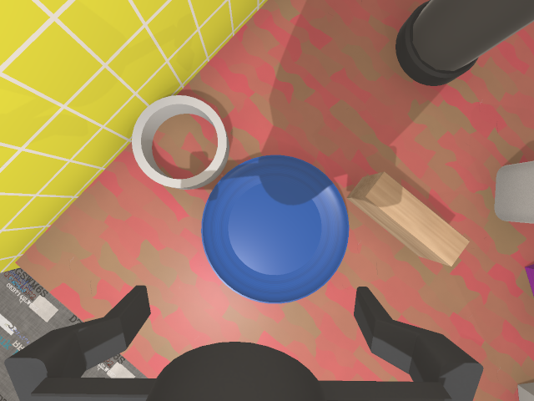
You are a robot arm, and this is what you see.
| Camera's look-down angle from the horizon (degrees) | 87 |
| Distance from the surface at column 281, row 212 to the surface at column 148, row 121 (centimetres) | 16.7 |
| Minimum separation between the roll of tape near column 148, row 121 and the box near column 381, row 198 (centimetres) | 14.2 |
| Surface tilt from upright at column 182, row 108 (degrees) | 1 |
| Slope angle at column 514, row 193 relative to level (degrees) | 90 |
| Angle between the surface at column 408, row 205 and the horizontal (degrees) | 0 |
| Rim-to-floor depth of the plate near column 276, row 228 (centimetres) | 1.1 |
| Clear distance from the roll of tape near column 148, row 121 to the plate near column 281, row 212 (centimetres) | 0.7 |
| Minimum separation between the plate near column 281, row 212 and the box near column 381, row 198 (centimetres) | 0.9 |
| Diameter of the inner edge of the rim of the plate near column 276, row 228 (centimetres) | 15.6 |
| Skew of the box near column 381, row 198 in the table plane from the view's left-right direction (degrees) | 38 |
